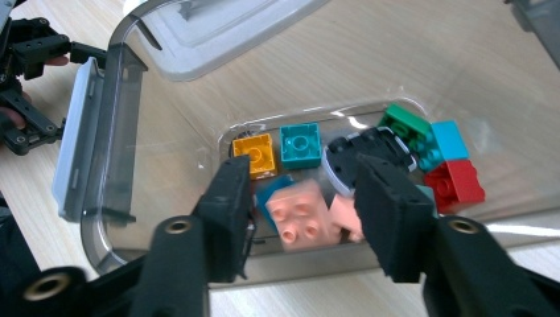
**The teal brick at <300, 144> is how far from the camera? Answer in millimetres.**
Somewhere near 241 millimetres.

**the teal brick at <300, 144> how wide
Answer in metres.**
Looks like 0.032 metres.

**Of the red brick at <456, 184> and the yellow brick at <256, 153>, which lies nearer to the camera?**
Going with the red brick.

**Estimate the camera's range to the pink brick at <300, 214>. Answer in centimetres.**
It's 19.7 centimetres away.

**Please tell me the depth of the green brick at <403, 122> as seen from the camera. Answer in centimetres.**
About 21.0 centimetres from the camera.

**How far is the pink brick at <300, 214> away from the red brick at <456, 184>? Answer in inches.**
Close to 4.4 inches.

